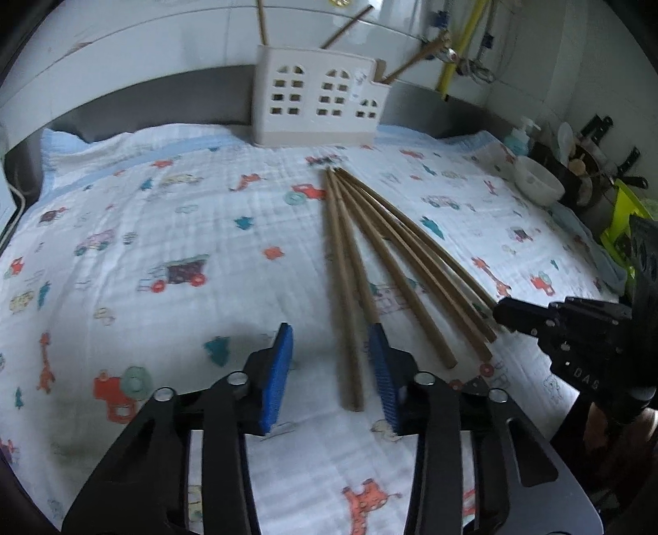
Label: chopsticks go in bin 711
Estimate the distance between the camera and the printed cloth at column 163, row 230. In centimeters, please. -> 17.8 cm.
Between the white bowl at column 538, row 180 and the soap bottle at column 520, row 134, what's closest to the camera? -> The white bowl.
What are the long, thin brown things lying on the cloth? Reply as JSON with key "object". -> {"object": "chopsticks"}
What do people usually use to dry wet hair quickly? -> A hair dryer
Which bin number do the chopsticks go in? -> Bin 711
distance the white bowl at column 538, row 180 and the printed cloth at column 163, row 230
In centimeters, please. -> 56.2 cm.
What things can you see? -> I can see wooden chopsticks, a printed cloth, a white holder, a white bowl, a bottle and black gripper parts.
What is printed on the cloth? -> It has small pictures of giraffes, vehicles and trees.
